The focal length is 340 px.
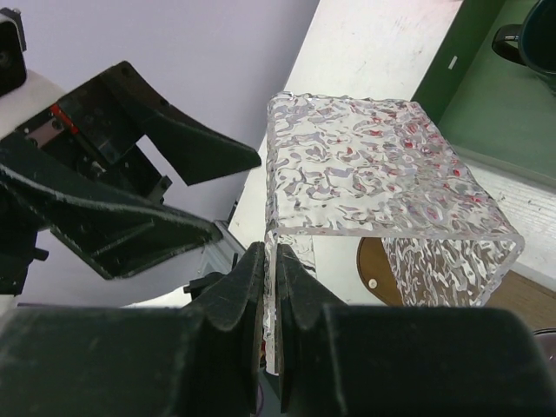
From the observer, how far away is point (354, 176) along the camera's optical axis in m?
0.12

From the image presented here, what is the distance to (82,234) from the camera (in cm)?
19.8

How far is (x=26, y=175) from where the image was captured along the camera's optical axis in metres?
0.17

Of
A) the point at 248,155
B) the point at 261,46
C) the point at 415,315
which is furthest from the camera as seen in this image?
the point at 261,46

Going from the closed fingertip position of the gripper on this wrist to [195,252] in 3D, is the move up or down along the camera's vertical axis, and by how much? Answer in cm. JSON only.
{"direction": "down", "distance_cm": 9.0}

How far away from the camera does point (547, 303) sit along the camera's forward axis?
11.17 inches

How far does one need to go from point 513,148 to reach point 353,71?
0.29 meters

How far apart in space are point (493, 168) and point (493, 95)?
84mm

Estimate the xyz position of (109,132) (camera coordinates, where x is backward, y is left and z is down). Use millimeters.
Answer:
(-229, 113, -51)

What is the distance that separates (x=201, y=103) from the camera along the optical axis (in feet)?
2.27

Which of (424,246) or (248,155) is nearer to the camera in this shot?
(424,246)

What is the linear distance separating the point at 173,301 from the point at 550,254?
18.06 inches

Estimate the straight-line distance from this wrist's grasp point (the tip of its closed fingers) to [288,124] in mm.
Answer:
56

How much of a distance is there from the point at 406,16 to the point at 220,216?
1.799 feet

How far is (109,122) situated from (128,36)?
444mm

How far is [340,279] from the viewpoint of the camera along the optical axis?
49.1cm

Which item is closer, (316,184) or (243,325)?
(243,325)

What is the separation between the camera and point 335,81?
586 mm

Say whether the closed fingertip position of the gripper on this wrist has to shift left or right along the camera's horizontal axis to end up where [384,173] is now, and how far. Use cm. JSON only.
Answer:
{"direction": "right", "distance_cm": 4.3}

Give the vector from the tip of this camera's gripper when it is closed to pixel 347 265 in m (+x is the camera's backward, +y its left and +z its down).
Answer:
(-0.338, -0.105, 0.064)

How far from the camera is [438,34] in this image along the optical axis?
1.471 feet

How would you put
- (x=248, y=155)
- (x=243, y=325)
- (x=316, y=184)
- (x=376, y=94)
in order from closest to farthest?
(x=243, y=325), (x=316, y=184), (x=248, y=155), (x=376, y=94)

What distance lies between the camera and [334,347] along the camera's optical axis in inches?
1.26

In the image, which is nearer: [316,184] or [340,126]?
[316,184]

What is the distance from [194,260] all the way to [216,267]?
10.2cm

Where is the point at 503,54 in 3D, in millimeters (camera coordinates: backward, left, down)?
(-332, -223, -151)

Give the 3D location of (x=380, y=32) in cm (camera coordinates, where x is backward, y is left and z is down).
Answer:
(-52.8, -16.3, -27.2)
